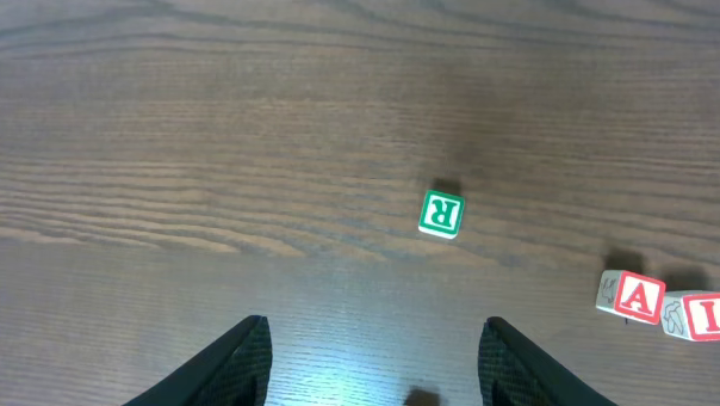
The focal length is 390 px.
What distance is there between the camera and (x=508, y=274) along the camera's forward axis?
0.306 m

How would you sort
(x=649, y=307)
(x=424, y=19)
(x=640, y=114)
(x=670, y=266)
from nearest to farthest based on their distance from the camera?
(x=649, y=307) → (x=670, y=266) → (x=640, y=114) → (x=424, y=19)

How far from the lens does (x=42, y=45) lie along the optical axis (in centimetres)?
41.3

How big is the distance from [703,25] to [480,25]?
185 millimetres

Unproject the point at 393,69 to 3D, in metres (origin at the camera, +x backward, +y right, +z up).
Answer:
(-0.350, 0.031, 0.121)

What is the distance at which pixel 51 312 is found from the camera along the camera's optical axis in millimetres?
359

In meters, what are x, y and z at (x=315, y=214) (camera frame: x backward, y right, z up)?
(-0.338, -0.038, -0.010)

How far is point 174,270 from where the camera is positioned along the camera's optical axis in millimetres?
349

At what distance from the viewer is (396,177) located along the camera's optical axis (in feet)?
1.093

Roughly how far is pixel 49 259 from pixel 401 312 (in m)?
0.331

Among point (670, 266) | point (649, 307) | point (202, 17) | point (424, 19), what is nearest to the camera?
point (649, 307)

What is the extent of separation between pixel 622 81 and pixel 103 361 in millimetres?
510

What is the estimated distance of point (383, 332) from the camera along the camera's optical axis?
0.314 metres

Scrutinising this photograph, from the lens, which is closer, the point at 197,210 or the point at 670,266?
the point at 670,266

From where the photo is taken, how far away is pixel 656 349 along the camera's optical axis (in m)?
0.281

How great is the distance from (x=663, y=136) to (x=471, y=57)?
170mm

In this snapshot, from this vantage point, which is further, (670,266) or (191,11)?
(191,11)

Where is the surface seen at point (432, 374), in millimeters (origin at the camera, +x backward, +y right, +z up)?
(-303, 57, -134)

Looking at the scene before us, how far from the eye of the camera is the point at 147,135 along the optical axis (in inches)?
14.81

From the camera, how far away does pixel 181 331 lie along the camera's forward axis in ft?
1.111

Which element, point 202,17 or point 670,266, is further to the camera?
point 202,17

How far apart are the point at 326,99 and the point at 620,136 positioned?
0.832 feet

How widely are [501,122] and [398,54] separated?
0.112m
